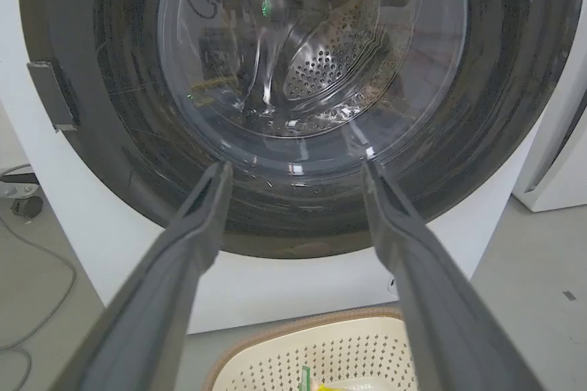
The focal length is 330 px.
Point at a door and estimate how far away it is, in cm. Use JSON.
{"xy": [500, 87], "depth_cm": 33.3}
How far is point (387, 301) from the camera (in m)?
0.582
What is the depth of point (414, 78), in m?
0.387
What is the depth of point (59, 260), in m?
0.707
